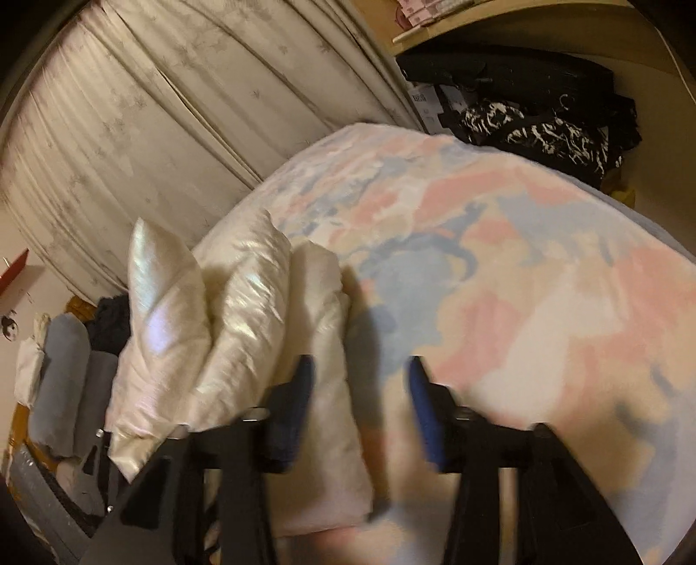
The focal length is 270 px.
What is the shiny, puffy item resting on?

It is resting on a bed.

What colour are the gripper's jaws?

Black or very dark

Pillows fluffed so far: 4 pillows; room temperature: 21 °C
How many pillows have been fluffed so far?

4 pillows have been fluffed so far.

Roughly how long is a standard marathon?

About 42 kilometres

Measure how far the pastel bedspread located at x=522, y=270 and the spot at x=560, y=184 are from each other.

Going straight from the pastel bedspread located at x=522, y=270 to the spot at x=560, y=184 covers 6.0 in.

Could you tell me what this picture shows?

A gripper's two dark jaws reach over a bed with a patterned cover, where a shiny, pale puffy item lies near long curtains, with dark bags on a shelf behind.

